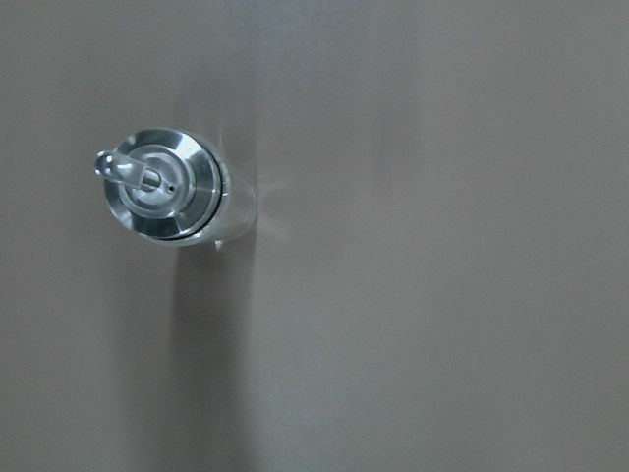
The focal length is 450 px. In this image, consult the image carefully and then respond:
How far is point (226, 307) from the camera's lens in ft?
1.24

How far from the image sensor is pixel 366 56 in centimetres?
37.7

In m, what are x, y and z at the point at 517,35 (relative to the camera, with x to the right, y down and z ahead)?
(0.171, -0.168, 0.383)

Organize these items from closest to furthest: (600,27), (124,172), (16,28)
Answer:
(124,172)
(16,28)
(600,27)

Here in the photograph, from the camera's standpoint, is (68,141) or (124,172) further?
(68,141)

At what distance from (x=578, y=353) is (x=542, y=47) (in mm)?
265

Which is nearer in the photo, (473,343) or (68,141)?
(68,141)

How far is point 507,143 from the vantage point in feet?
1.27

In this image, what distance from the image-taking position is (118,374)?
14.69 inches

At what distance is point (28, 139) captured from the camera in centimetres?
36.3

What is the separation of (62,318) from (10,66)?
0.21 m

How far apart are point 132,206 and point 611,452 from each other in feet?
1.47

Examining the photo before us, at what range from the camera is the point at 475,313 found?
1.277 ft

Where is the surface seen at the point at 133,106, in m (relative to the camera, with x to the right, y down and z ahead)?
(-0.147, -0.103, 0.367)

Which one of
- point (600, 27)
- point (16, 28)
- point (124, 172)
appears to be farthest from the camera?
point (600, 27)

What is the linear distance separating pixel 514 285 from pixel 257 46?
29.5 centimetres

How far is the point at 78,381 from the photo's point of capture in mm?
371

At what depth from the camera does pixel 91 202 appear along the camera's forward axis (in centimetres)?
36.8

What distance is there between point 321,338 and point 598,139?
0.29 meters

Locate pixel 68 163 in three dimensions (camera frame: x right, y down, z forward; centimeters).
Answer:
(-19.9, -5.7, 36.5)

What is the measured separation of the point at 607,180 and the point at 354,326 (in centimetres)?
25.4

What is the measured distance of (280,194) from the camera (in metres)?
0.38
